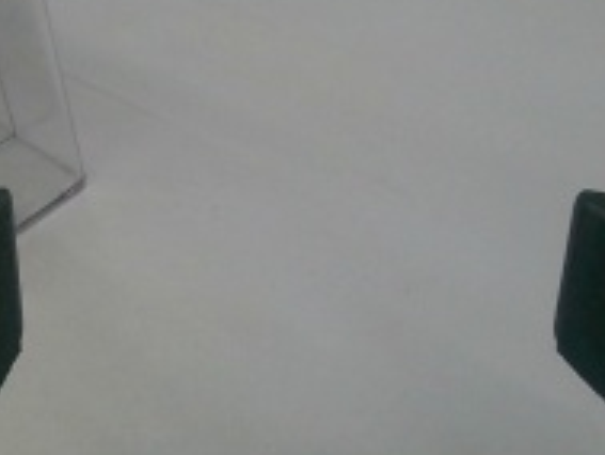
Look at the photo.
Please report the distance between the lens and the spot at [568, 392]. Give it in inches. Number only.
7.4

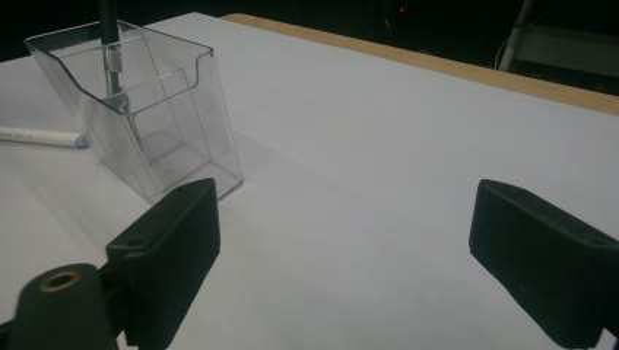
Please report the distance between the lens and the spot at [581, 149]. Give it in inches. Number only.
10.4

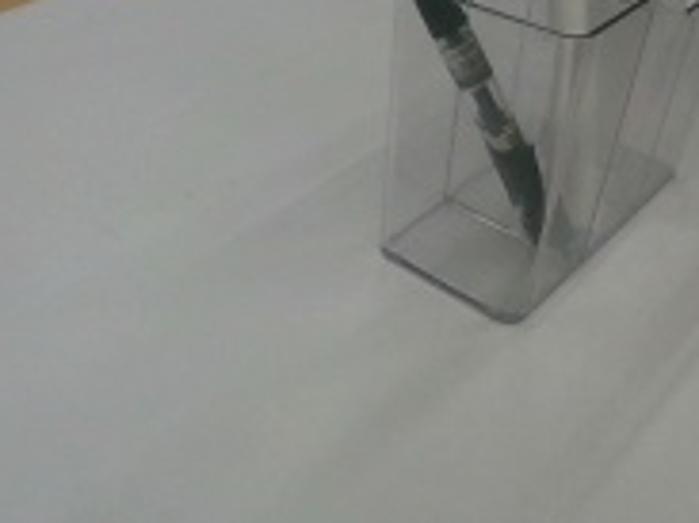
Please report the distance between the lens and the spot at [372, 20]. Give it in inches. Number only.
17.9

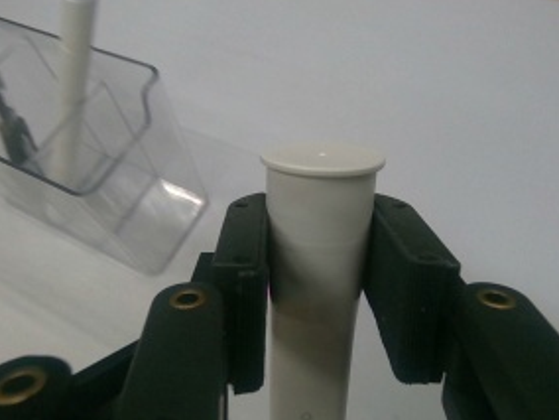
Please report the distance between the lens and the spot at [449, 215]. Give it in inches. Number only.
9.8

